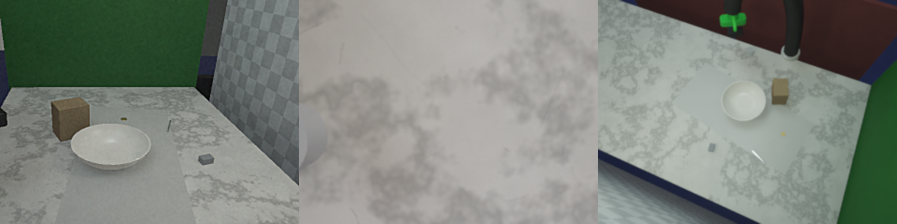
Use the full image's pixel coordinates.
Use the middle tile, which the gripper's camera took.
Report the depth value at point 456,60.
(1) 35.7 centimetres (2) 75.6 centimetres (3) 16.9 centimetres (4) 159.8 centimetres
3
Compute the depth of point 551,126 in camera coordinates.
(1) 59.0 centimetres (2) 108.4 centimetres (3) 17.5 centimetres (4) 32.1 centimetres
3
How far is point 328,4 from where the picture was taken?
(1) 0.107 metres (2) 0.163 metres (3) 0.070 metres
2
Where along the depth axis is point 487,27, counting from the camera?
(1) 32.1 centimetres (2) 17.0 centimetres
2
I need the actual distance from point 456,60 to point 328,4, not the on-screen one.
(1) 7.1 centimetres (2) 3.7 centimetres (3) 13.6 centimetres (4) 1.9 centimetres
1
